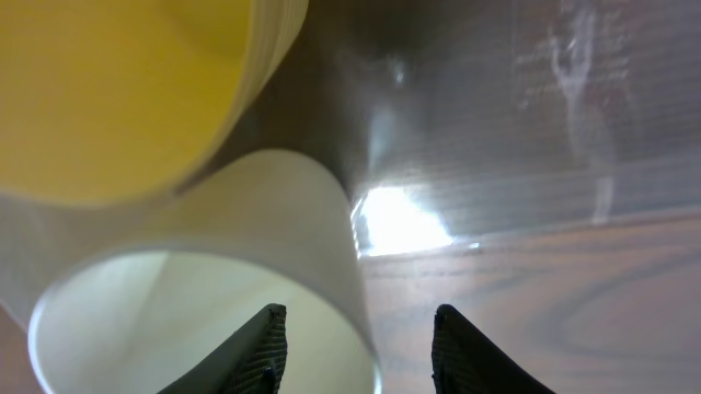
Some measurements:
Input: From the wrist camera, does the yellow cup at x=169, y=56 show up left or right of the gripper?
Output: From what I can see, left.
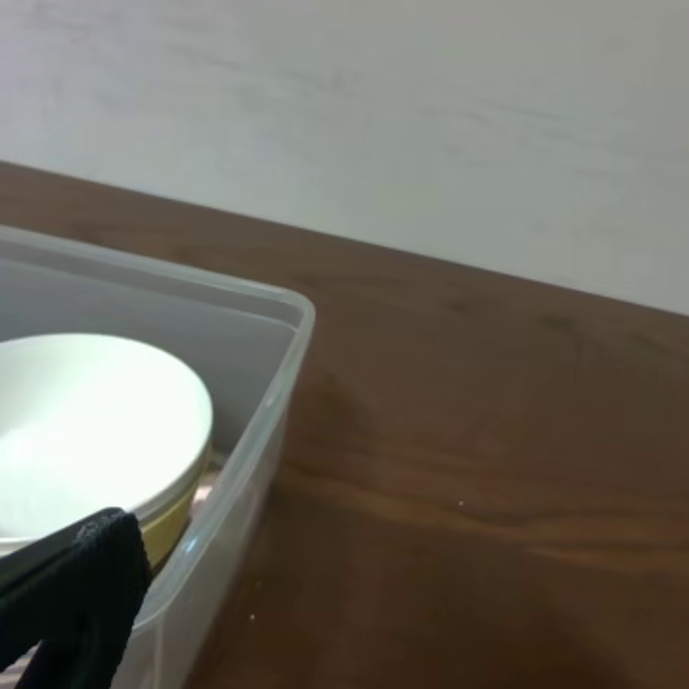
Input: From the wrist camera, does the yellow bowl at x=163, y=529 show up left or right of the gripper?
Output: From what I can see, left.
